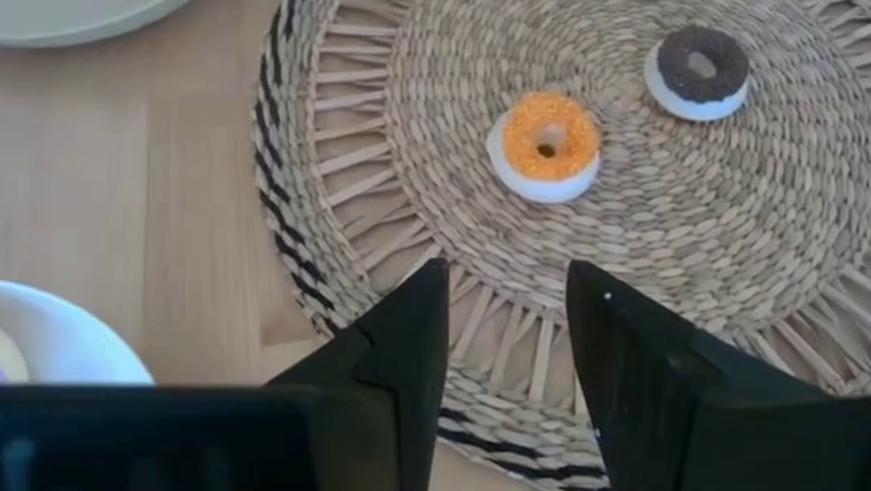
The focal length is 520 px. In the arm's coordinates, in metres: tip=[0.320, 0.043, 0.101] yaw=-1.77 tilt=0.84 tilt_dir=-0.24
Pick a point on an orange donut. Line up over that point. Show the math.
Orange donut: pixel (547, 146)
Where the gripper would land: (473, 378)
Gap right in the picture ≈ 0.033 m
Gap up in the picture ≈ 0.098 m
Picture right, in the arm's axes = (cos(yaw), sin(yaw)) = (cos(-1.77), sin(-1.77)) = (-0.198, -0.980)
Picture up, in the arm's axes = (-sin(yaw), cos(yaw)) = (0.980, -0.198)
Move = gap right · picture right + gap up · picture up = 0.033 · (-0.198, -0.980) + 0.098 · (0.980, -0.198) = (0.090, -0.052) m
Goal = tip + move = (0.320, 0.043) + (0.090, -0.052) = (0.410, -0.009) m
Distance to move = √(0.090² + (-0.052)²) = 0.104 m
Lined up already (within 0.02 m)? 0.104 ≥ 0.02, so no
